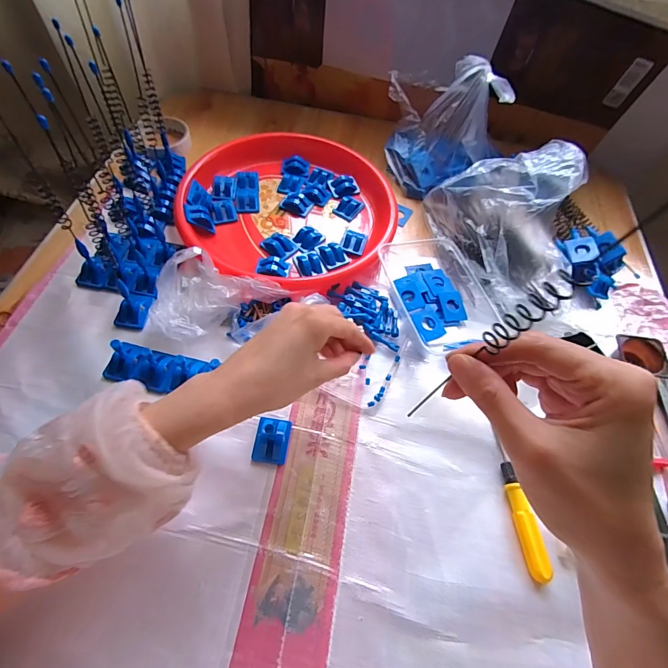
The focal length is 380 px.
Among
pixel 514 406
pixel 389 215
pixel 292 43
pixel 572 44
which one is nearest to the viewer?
pixel 514 406

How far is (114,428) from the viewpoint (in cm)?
23.5

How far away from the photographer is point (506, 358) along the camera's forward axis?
199mm

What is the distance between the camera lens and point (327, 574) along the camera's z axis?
329mm

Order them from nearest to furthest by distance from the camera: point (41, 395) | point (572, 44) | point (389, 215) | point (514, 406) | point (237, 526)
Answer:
point (514, 406) → point (237, 526) → point (41, 395) → point (389, 215) → point (572, 44)

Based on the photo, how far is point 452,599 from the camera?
0.33m

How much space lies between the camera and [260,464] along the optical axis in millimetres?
375

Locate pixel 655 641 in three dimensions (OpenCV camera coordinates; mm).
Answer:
(155, 148, 188)

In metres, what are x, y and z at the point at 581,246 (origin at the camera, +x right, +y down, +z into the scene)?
(0.339, -0.120, 0.531)

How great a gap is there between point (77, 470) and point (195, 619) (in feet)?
0.58

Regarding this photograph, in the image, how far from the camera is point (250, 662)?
29.2cm

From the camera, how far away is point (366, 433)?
40.1 centimetres

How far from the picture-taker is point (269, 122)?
682mm

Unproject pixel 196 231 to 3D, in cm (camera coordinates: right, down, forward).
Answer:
(-18.7, -13.9, 50.7)

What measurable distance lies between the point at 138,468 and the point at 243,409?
0.243 ft

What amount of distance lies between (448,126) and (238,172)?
31.8 centimetres

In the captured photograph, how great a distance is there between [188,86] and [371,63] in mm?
341

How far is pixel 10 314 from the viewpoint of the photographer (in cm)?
42.5

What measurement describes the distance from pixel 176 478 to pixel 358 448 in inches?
7.56

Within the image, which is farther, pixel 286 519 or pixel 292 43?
pixel 292 43

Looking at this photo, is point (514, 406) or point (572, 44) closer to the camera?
point (514, 406)

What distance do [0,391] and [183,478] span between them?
10.33 inches
